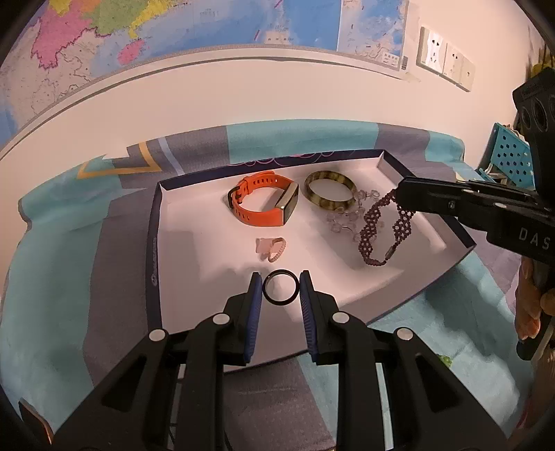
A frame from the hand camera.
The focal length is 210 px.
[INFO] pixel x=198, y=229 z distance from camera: 7.5 inches
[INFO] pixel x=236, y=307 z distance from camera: 3.6 inches
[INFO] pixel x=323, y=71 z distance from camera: 9.6 inches
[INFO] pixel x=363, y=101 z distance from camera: 11.5 inches
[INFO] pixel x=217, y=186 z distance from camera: 8.7 inches
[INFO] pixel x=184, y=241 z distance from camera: 7.1 inches
